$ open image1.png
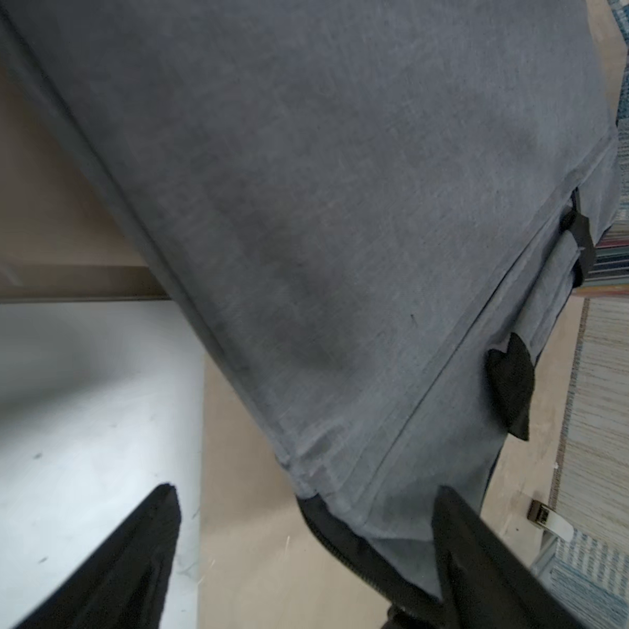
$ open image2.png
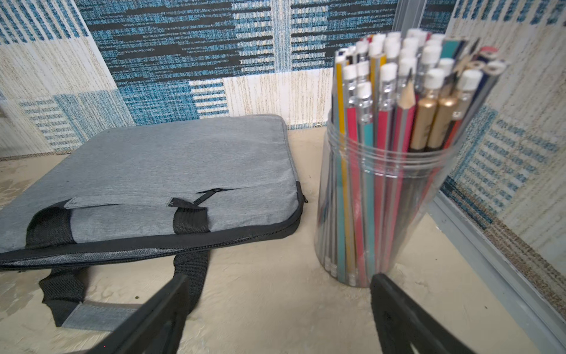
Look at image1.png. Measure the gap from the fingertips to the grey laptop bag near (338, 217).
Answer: approximately 8.2 centimetres
